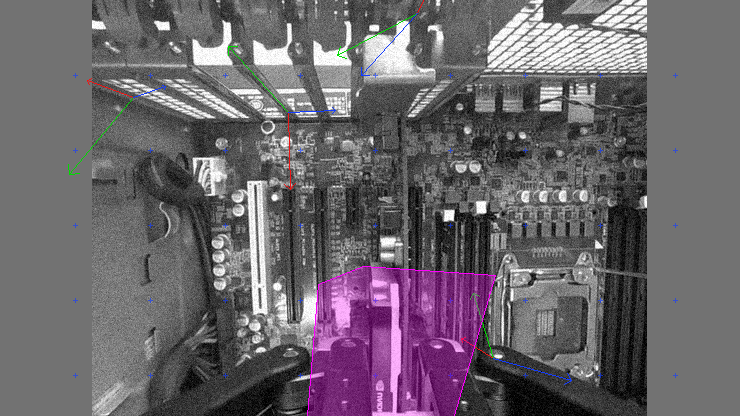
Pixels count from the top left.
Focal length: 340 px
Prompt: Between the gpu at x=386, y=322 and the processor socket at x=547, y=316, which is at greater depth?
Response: The processor socket

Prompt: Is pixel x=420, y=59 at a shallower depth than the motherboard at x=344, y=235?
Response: Yes

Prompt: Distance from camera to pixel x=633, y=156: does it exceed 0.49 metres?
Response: No

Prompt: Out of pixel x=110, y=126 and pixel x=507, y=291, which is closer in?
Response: Pixel x=110, y=126

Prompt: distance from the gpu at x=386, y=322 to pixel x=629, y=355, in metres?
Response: 0.228 metres

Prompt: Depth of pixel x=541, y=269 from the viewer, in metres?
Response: 0.236 metres

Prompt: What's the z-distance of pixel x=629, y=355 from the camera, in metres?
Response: 0.248 metres

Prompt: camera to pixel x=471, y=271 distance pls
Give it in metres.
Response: 0.235 metres

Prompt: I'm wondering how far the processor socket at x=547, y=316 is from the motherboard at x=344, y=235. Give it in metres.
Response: 0.156 metres

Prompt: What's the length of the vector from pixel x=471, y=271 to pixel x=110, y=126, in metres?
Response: 0.217 metres

